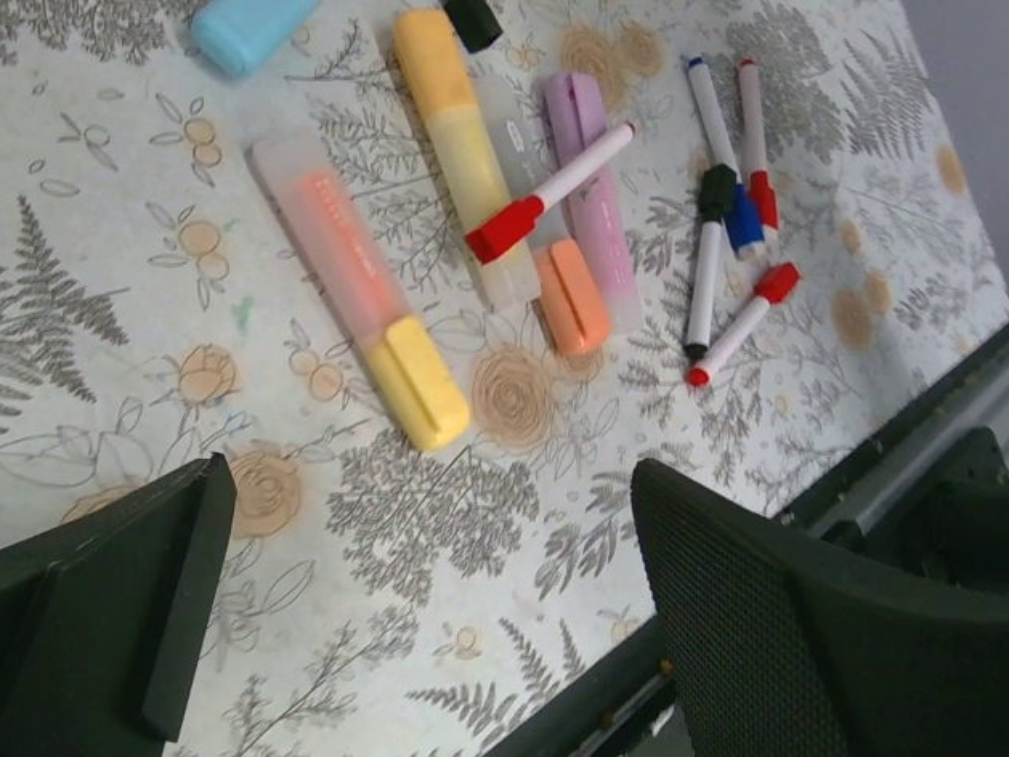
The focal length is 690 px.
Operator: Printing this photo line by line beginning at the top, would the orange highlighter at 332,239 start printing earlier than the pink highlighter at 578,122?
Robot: No
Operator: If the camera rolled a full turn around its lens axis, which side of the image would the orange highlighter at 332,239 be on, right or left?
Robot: Left
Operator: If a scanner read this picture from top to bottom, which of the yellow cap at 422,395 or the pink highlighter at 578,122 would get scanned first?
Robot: The pink highlighter
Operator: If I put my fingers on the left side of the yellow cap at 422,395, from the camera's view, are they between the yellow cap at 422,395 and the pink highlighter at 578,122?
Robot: No
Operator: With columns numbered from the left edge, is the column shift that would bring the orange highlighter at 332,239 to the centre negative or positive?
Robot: Positive
